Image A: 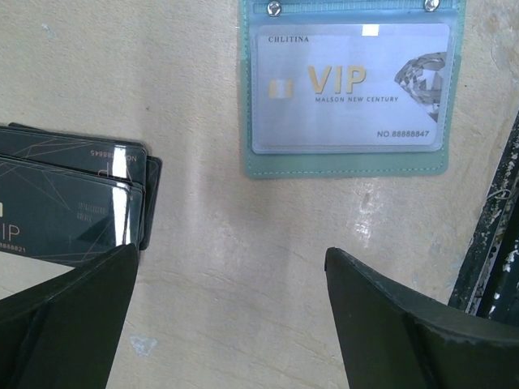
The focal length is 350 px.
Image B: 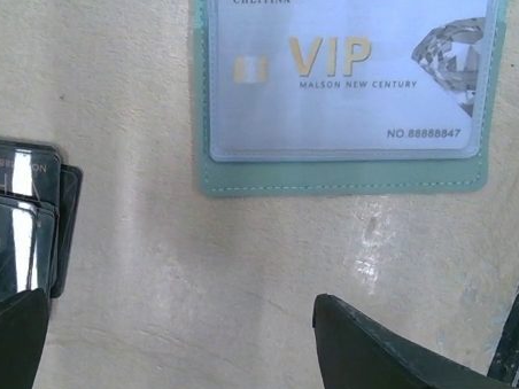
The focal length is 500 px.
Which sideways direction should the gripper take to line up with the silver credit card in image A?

right

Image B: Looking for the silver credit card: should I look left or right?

right

